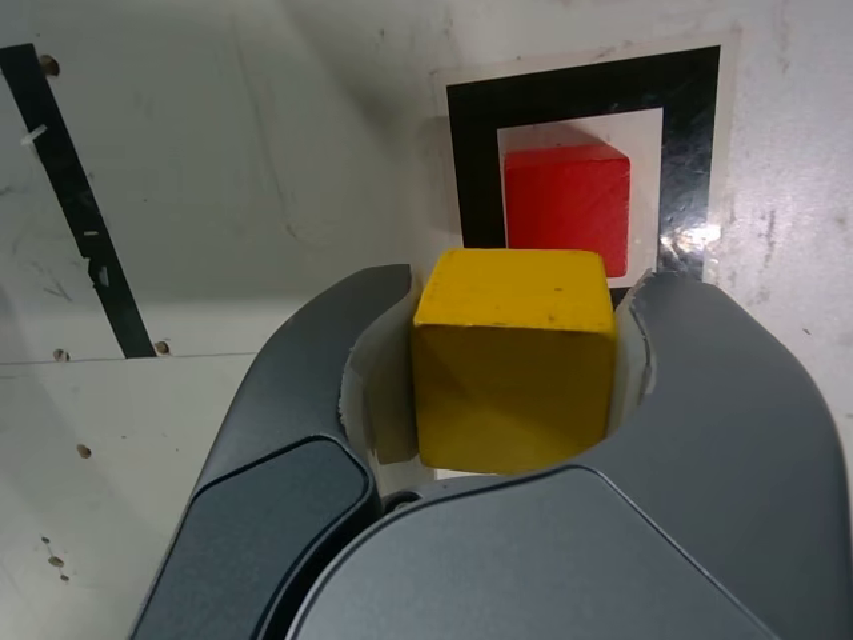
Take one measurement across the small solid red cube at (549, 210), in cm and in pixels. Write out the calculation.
Physical size ≈ 3.9 cm
Endpoints: (505, 210), (628, 210)
Apparent size = 628 - 505 = 123 px
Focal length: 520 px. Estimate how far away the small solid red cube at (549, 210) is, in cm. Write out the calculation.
Distance = focal length * physical size / apparent size = 520 * 3.9 / 123 = 16.5 cm
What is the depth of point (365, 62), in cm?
20.0
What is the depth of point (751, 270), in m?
0.210
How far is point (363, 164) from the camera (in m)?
0.217
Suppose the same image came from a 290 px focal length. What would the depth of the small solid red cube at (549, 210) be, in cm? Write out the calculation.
Distance = focal length * physical size / apparent size = 290 * 3.9 / 123 = 9.2 cm
